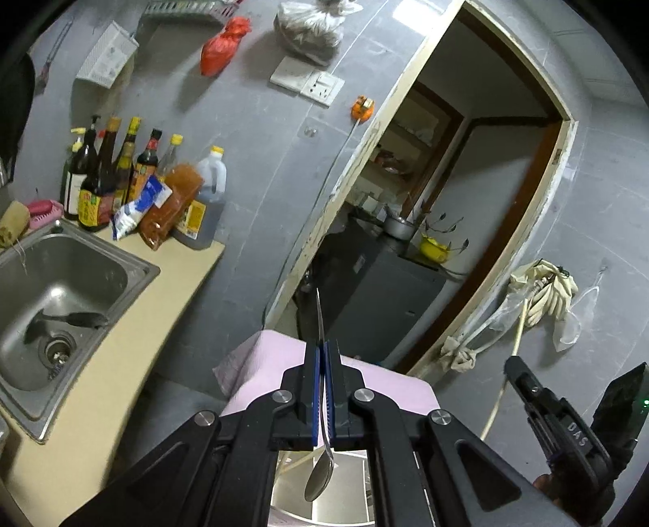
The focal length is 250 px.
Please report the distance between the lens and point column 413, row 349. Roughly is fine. about 111 cm
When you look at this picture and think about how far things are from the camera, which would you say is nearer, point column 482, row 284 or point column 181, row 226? point column 181, row 226
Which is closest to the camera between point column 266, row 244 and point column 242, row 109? point column 242, row 109
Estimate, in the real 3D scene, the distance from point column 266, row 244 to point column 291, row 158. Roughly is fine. about 24 cm
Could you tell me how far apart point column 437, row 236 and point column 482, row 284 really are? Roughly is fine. about 75 cm
